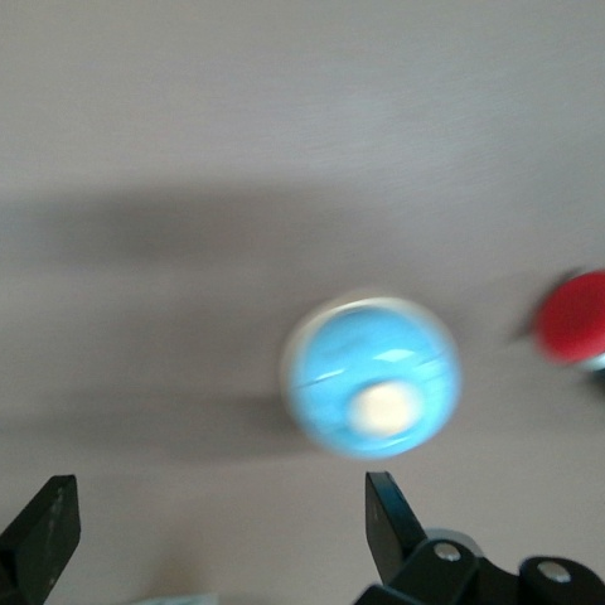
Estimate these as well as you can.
**Relative to my fingertips, how far to the side is the blue bell near 374,377?**
0.053 metres to the right.

**The blue bell near 374,377: how far in front of the fingers, along the direction the hand points?**
About 0.008 metres.

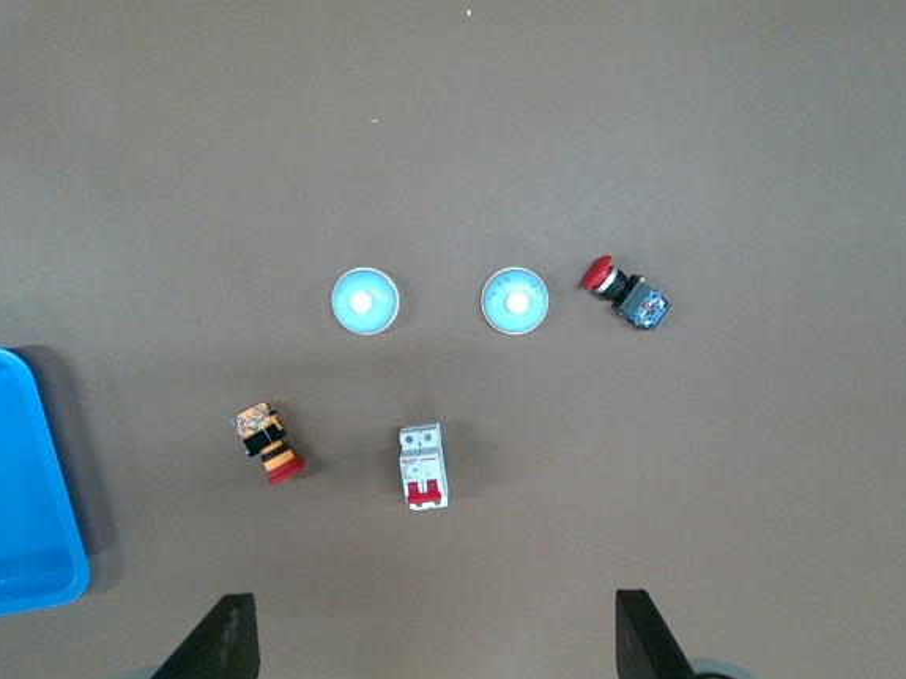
**Relative to my fingertips, how far to the side is the bells near 361,301?**
0.091 metres to the left.

**The bells near 361,301: how far in front of the fingers, along the direction the hand points?**
About 0.412 metres.

